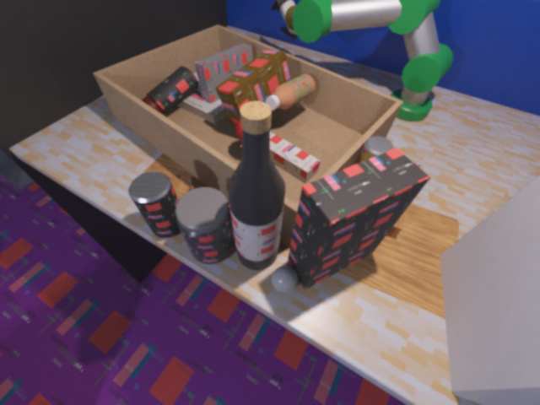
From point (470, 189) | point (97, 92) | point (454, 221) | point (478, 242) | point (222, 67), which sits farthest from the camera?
point (97, 92)

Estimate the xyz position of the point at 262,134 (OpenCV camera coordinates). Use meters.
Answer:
(-0.007, -0.067, 0.263)

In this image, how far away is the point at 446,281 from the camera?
45.8 centimetres

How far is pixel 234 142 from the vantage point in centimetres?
67.1

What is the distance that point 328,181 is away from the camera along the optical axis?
1.048 feet

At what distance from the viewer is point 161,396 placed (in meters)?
1.08

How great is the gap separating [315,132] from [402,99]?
276 millimetres

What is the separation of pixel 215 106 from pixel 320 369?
1.14 metres

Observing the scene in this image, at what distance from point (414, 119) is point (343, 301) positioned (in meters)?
0.57

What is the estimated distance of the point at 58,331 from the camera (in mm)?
1209

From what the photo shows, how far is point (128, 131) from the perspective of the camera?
688 mm

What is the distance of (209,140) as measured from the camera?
672 millimetres

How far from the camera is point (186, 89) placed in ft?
2.29

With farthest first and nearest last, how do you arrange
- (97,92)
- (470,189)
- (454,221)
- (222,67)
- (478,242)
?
1. (97,92)
2. (222,67)
3. (470,189)
4. (454,221)
5. (478,242)

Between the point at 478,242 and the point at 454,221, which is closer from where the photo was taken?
the point at 478,242

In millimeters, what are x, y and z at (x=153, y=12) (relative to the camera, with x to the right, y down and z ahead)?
(-351, -576, 804)

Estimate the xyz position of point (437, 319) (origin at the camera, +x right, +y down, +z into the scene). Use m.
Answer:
(0.274, 0.191, 0.434)

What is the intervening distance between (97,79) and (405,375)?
852 millimetres

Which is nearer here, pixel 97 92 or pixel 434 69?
pixel 434 69

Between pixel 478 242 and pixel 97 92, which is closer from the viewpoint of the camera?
pixel 478 242

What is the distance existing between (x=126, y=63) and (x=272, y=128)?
39.6 cm

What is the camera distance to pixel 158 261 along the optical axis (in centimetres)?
140.8

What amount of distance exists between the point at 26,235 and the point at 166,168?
1.45m
